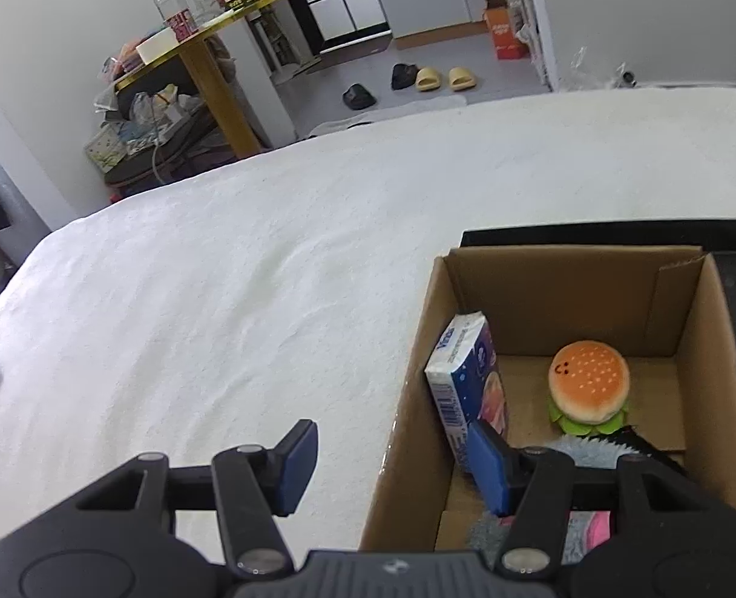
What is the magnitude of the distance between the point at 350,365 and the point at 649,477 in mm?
298

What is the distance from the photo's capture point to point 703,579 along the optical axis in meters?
0.042

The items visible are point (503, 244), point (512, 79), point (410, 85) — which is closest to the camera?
point (503, 244)

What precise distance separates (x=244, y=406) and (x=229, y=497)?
0.316 metres

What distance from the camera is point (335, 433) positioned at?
32.3 cm

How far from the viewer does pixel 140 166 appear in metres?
1.304

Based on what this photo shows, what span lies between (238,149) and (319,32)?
2.307 meters

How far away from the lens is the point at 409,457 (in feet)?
0.634

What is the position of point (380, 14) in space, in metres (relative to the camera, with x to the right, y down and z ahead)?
(0.058, -2.003, 2.703)

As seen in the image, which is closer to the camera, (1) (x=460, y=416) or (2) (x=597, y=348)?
(1) (x=460, y=416)

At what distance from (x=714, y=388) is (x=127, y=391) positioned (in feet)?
1.751

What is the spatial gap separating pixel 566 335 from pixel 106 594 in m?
0.276

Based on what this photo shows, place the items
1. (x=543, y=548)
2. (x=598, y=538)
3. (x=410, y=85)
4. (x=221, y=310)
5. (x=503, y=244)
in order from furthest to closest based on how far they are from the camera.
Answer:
(x=410, y=85)
(x=221, y=310)
(x=503, y=244)
(x=598, y=538)
(x=543, y=548)

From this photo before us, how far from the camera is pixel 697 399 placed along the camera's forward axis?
195 millimetres

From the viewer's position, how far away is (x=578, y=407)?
0.221 meters

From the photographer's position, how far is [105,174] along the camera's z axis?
1.401 metres

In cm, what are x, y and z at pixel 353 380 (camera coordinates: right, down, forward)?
(-1.2, 6.4, 35.2)

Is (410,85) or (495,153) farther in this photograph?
(410,85)

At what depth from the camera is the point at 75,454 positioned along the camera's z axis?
41.7cm

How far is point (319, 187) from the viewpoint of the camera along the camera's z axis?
1.965 ft

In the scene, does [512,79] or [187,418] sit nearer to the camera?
[187,418]

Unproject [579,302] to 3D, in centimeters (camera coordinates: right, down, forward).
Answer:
(12.4, 0.1, 24.4)

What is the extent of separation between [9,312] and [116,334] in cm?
59.0
